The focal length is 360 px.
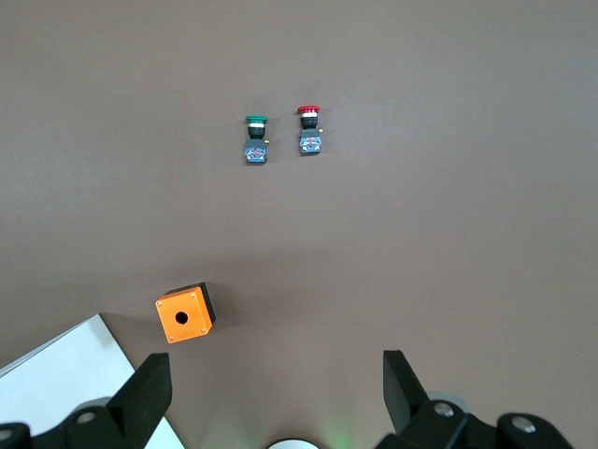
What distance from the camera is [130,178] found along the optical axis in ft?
2.134

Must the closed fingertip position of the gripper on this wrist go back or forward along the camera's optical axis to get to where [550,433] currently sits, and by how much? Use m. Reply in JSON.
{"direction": "back", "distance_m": 0.071}

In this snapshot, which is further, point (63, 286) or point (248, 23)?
point (63, 286)

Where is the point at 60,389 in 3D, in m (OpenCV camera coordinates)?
(-0.345, 0.234, 0.512)

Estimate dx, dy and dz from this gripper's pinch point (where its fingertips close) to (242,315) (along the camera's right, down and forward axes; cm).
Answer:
(-9.9, 10.9, 51.7)

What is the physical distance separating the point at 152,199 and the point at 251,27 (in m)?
0.348

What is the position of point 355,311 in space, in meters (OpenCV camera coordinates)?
(0.102, 0.160, 0.679)

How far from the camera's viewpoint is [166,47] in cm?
62.2

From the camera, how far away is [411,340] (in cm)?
68.6

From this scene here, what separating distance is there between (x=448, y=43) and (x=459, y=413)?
0.669m

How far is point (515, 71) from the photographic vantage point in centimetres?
62.5

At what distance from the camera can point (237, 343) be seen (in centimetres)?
68.8

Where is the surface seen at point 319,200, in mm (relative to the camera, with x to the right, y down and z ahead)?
(33, -45, 654)

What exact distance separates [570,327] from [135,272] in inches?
32.59

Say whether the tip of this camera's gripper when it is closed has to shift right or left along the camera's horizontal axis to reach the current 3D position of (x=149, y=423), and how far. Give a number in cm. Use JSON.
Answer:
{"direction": "left", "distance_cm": 4.3}

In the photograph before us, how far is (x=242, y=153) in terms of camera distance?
0.644m

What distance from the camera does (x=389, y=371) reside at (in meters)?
0.143

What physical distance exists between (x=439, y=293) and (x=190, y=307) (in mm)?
452

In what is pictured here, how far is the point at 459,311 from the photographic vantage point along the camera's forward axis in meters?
0.679

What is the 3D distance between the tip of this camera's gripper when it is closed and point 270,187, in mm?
506

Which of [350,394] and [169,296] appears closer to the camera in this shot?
[169,296]

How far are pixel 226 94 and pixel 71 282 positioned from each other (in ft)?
1.487

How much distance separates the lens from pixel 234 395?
701 mm

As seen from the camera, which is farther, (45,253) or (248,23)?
(45,253)

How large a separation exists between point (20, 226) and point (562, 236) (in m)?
1.002
